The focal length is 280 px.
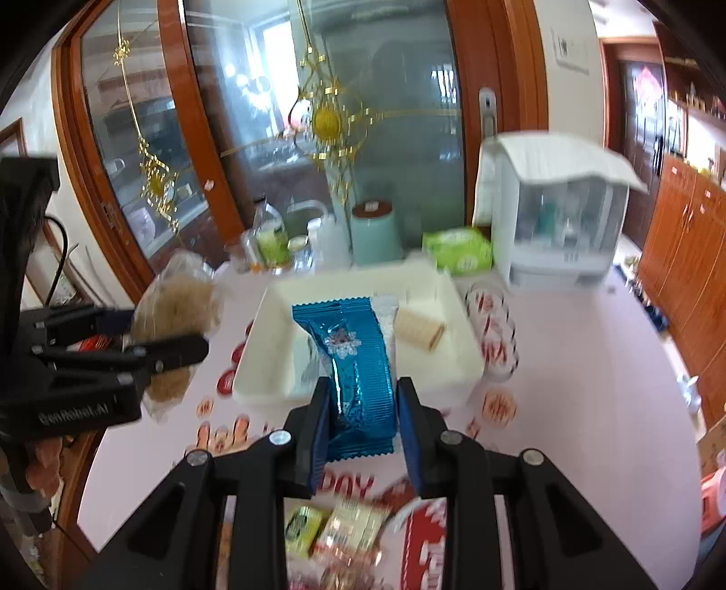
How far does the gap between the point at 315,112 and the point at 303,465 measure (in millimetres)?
635

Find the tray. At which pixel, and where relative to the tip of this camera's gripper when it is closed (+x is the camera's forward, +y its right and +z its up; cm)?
(267, 358), offset (29.2, -15.4, -3.7)

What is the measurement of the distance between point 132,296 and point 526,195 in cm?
153.8

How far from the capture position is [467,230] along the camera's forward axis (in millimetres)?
544

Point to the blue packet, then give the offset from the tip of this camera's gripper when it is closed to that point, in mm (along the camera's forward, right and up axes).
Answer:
(358, 367), offset (-18, -3, 14)

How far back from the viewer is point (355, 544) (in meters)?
0.222

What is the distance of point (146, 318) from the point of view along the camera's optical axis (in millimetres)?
120

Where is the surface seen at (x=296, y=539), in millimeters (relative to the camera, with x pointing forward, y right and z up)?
(230, -76, -257)

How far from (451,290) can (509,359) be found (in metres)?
0.143

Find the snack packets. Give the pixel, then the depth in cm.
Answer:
(345, 531), 23.6 cm

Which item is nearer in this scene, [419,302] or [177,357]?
[177,357]

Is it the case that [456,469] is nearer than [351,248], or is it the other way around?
[456,469]

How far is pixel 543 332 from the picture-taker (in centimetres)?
40.4

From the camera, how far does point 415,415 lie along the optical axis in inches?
3.49

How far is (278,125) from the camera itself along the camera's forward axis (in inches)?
20.04

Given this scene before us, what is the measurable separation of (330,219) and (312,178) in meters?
0.137

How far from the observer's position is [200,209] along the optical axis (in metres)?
0.751

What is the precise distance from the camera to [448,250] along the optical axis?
1.702ft

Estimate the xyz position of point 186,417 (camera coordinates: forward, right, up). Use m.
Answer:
(0.389, -0.311, -0.184)

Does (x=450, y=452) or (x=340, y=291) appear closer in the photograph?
(x=450, y=452)

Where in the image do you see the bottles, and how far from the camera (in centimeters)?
(272, 245), 61.9 centimeters
